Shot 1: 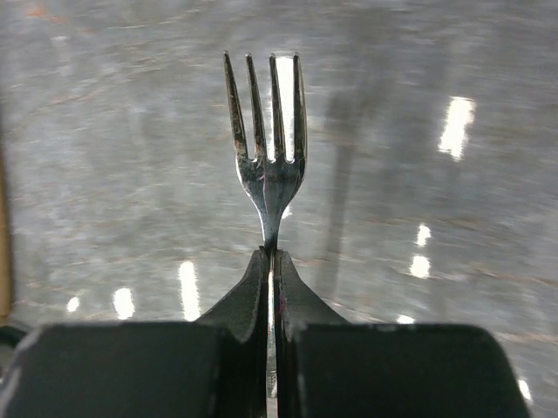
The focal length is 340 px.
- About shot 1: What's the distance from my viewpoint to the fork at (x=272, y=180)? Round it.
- Somewhere near 13cm.
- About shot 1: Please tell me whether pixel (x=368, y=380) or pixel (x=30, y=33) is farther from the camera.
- The more distant is pixel (x=30, y=33).
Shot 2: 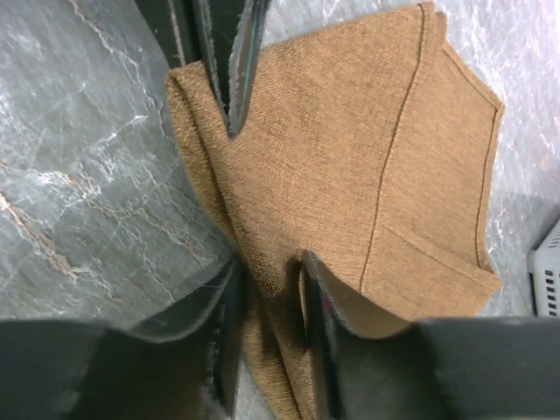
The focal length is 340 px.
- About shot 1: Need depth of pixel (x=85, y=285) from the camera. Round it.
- Approximately 30cm.
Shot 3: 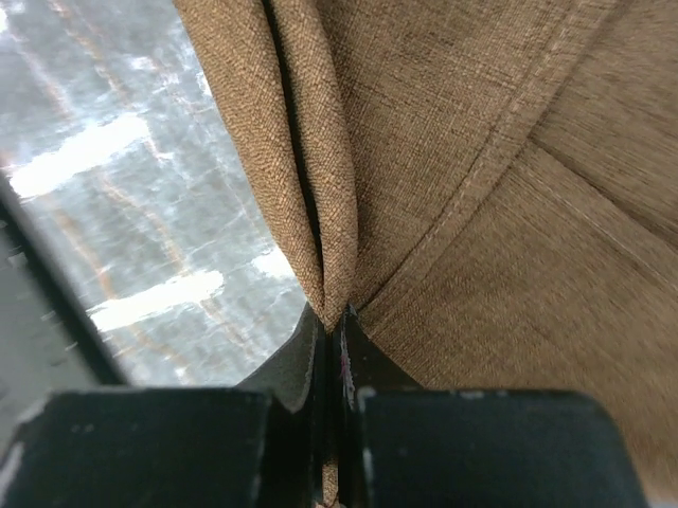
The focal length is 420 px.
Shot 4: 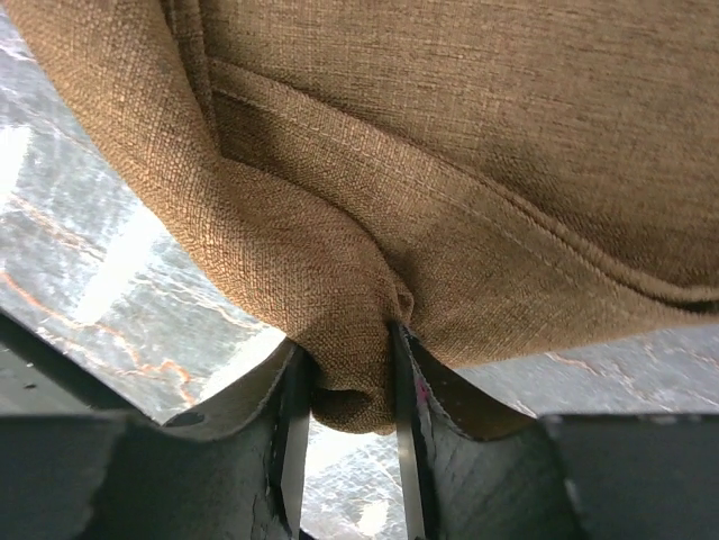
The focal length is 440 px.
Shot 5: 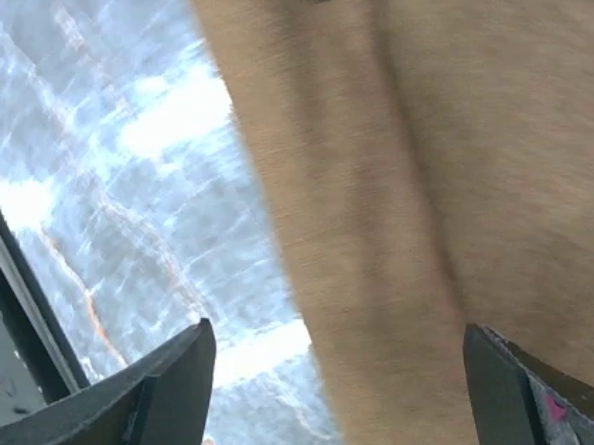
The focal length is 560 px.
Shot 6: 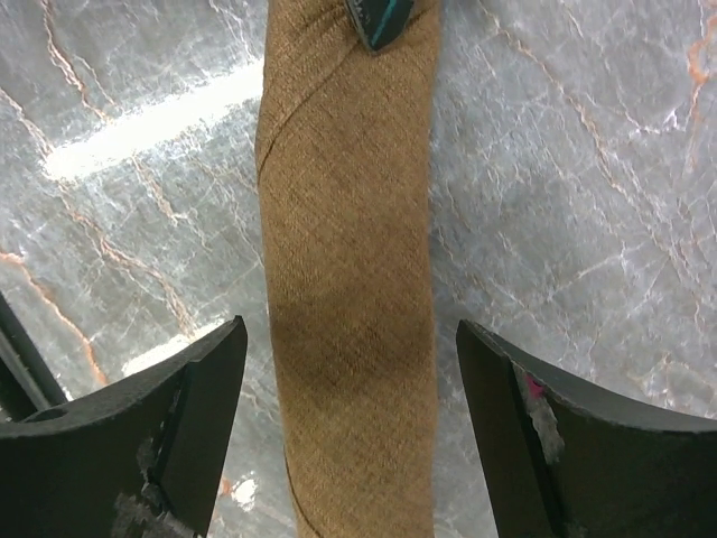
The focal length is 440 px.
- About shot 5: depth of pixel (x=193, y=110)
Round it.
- Roughly 22cm from the viewpoint.
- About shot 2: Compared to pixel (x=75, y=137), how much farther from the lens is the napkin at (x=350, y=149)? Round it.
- About 8cm further away.
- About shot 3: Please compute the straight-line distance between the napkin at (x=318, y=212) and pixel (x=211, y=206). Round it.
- approx 6cm
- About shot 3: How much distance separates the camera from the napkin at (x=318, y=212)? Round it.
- It's roughly 12cm from the lens.
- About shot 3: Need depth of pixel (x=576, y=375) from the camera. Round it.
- 14cm from the camera.
